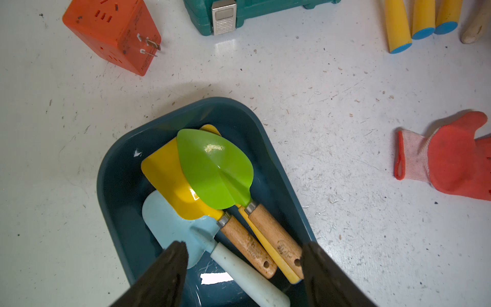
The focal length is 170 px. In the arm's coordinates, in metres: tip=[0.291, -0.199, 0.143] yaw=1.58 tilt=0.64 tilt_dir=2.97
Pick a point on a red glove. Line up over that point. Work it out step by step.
Red glove: at (447, 159)
Spot straight below the gripper: (231, 210)
Offset right in the picture: about 0.320 m
Offset up in the picture: about 0.064 m
Picture right, in the arm's axes = (cos(yaw), sin(yaw)) = (cos(1.58), sin(1.58)) = (-0.009, 1.000)
Picture up, in the arm's axes = (-sin(yaw), cos(yaw)) = (-1.000, -0.009)
Move = offset right * picture right + offset up * picture up = 0.320 * (-0.009, 1.000) + 0.064 * (-1.000, -0.009) = (-0.067, 0.319) m
Goal = tip + move = (0.291, -0.199) + (-0.067, 0.319) = (0.224, 0.120) m
Distance to move = sqrt((-0.067)^2 + 0.319^2) = 0.326 m
Already lined up (within 0.02 m)? 0.326 >= 0.02, so no
